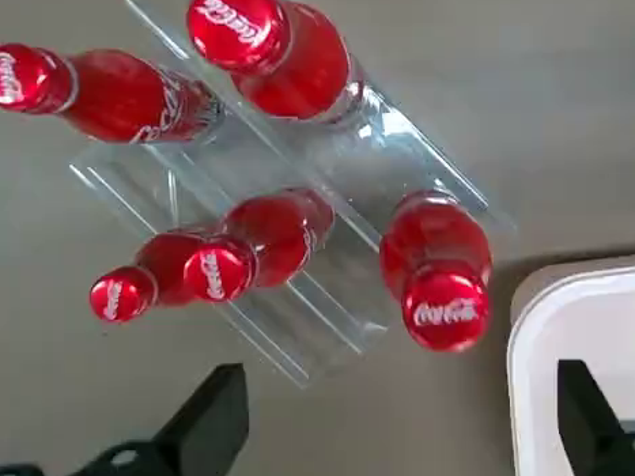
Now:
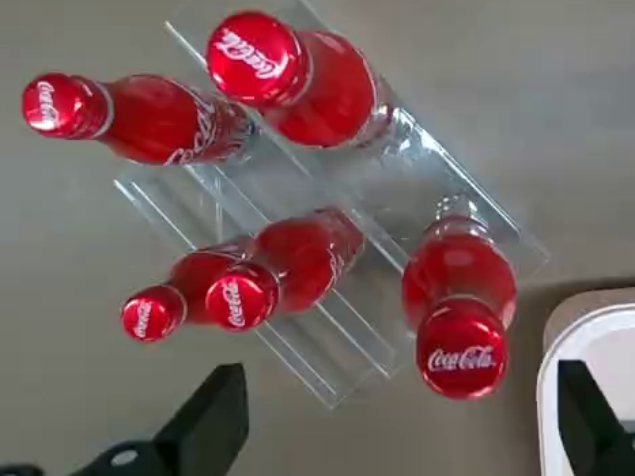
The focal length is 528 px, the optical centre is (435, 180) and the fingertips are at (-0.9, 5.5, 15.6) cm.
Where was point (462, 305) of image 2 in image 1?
[442, 265]
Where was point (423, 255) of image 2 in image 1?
[399, 224]
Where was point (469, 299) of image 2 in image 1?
[450, 260]
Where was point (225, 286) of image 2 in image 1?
[202, 258]
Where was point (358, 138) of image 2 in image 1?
[332, 111]
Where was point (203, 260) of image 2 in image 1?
[172, 240]
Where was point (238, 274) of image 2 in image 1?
[216, 246]
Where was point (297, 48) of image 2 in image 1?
[278, 13]
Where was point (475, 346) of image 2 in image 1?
[459, 299]
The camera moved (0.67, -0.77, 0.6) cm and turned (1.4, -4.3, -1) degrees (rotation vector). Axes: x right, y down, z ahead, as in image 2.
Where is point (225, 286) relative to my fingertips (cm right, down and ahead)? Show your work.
In image 1: (202, 258)
Lens distortion: small
With the camera's turn undone = (202, 258) rotated by (-1.4, 4.3, 1) degrees = (246, 265)
Disparity in x = 246 − 225 = 21 px
Pixels from centre = 246 − 435 = -189 px
Depth = (focal length × move right − pixels from centre × move ahead) / disparity = (528 × 0.67 − (-189) × 0.6) / 21 = (353.76 − (-113.4)) / 21 = 467.16 / 21 = 22.2 cm
Right of the camera = (x − centre x) × depth / focal length = (225 − 435) × 22.2 / 528 = -8.8 cm
Down from the camera = (y − centre y) × depth / focal length = (286 − 180) × 22.2 / 528 = 4.5 cm
Offset = (right, down, depth) − fingertips = (-8.8, 4.5, 22.2) − (-0.9, 5.5, 15.6) = (-7.9, -1.0, 6.6) cm
Between the fingers? no
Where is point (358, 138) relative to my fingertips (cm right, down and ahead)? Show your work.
In image 1: (332, 111)
Lens distortion: small
With the camera's turn undone = (332, 111) rotated by (-1.4, 4.3, 1) degrees = (374, 123)
Disparity in x = 374 − 358 = 16 px
Pixels from centre = 374 − 435 = -61 px
Depth = (focal length × move right − pixels from centre × move ahead) / disparity = (528 × 0.67 − (-61) × 0.6) / 16 = (353.76 − (-36.6)) / 16 = 390.36 / 16 = 24.4 cm
Right of the camera = (x − centre x) × depth / focal length = (358 − 435) × 24.4 / 528 = -3.6 cm
Down from the camera = (y − centre y) × depth / focal length = (138 − 180) × 24.4 / 528 = -1.9 cm
Offset = (right, down, depth) − fingertips = (-3.6, -1.9, 24.4) − (-0.9, 5.5, 15.6) = (-2.7, -7.4, 8.8) cm
Between the fingers? no
